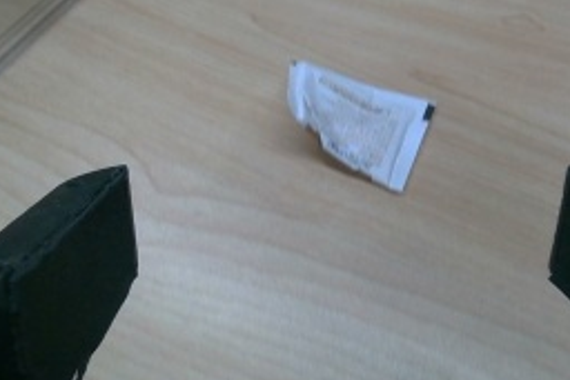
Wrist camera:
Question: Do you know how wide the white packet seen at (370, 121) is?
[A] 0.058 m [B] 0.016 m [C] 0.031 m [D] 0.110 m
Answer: [A]

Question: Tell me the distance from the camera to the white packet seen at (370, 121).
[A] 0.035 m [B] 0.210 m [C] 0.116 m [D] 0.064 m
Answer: [B]

